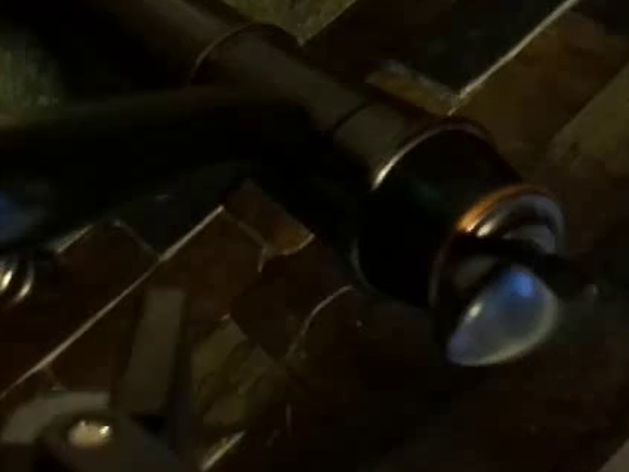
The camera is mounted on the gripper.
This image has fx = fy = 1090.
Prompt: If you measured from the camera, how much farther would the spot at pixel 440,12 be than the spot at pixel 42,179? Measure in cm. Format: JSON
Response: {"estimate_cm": 34.0}

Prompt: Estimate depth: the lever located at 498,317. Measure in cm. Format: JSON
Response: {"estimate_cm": 27.9}

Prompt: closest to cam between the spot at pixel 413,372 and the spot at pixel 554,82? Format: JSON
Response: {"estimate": "spot at pixel 413,372"}

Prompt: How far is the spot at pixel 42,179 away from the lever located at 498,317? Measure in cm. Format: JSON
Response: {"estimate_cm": 15.1}

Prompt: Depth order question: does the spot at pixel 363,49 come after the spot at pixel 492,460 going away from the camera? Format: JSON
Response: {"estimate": true}

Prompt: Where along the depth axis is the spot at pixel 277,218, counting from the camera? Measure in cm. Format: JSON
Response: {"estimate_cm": 45.2}

